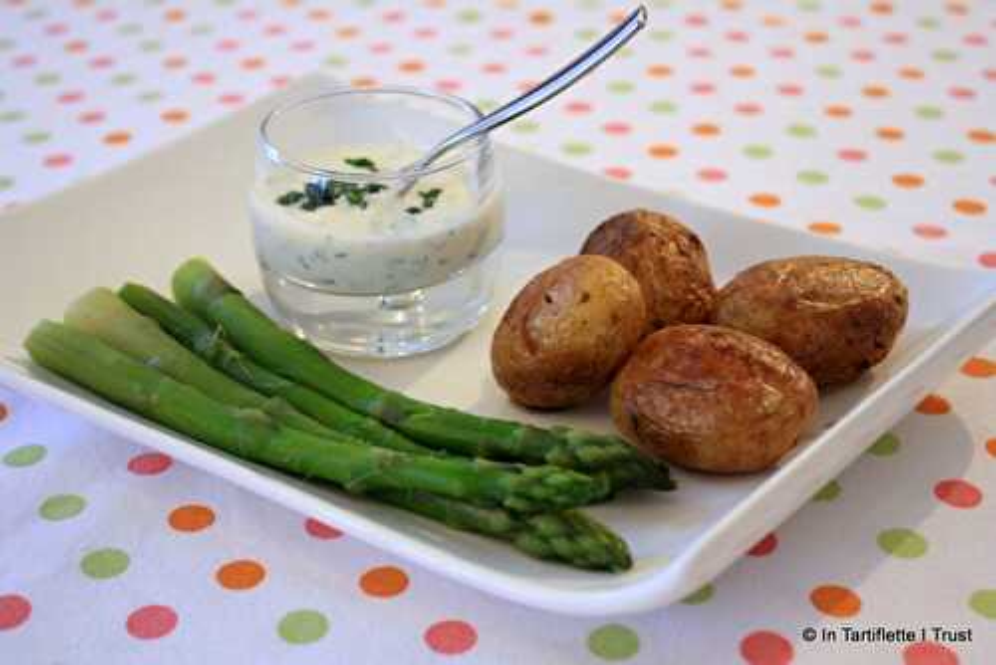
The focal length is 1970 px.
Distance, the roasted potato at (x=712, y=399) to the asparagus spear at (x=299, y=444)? 9.9 cm
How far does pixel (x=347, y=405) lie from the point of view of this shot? 50.0 cm
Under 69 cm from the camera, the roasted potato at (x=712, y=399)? yep
